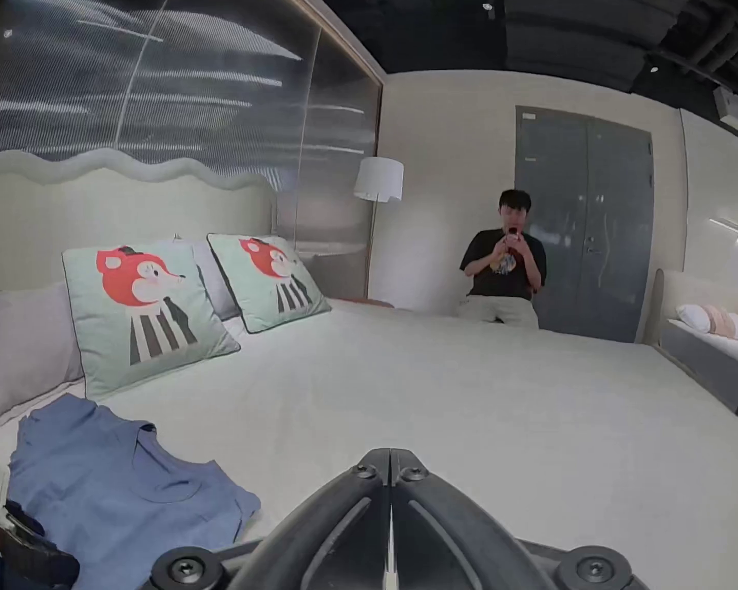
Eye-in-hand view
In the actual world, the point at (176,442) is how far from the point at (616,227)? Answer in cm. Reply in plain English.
The vector from the point at (176,442) to the point at (616,227) has a length of 321.3 cm.
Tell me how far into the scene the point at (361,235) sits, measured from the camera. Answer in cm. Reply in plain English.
Looking through the camera, the point at (361,235) is about 279.6 cm away.
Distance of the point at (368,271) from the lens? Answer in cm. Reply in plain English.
The point at (368,271) sits 302.2 cm from the camera.
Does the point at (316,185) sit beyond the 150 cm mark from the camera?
yes
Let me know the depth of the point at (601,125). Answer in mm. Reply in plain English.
The estimated depth of the point at (601,125) from the camera is 1919 mm.
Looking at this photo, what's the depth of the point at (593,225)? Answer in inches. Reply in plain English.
The point at (593,225) sits 84.1 in from the camera.
